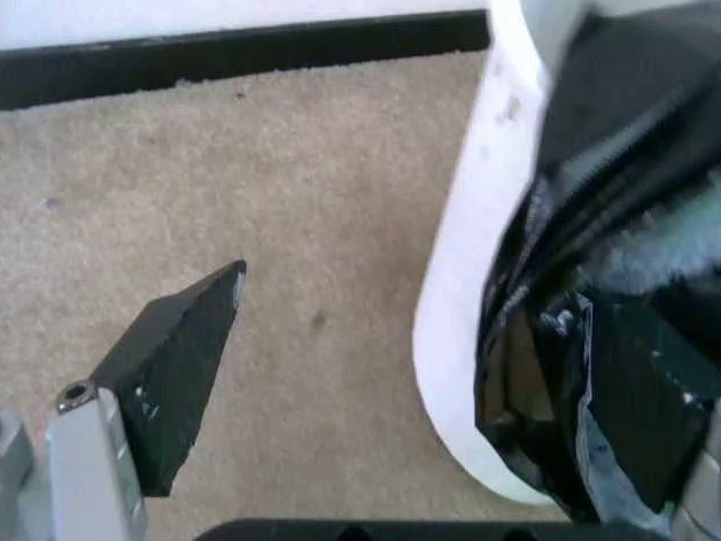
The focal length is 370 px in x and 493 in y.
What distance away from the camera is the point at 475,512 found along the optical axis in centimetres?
32.8

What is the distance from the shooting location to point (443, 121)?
21.73 inches

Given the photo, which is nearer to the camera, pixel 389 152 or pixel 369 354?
pixel 369 354

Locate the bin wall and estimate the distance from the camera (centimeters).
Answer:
(465, 226), 24.3 centimeters

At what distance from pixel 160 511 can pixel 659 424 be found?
0.34 metres

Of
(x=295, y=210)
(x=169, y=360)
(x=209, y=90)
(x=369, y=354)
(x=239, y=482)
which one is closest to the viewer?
(x=169, y=360)

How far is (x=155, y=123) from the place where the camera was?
469 mm

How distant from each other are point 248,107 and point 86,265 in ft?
0.80

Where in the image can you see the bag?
[637, 168]

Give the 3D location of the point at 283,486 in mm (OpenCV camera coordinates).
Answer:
(-67, 139, 316)

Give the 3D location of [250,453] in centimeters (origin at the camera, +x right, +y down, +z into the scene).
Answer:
(-9.7, 12.1, 32.5)

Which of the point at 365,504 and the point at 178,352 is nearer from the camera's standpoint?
the point at 178,352

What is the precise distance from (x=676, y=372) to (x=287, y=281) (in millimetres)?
357

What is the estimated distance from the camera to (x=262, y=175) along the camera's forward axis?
461 millimetres

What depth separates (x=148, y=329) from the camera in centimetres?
8.7

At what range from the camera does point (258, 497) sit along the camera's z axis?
309 millimetres

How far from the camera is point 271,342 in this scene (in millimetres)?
372

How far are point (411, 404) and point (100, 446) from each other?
32.3 centimetres

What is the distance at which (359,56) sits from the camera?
0.57 meters
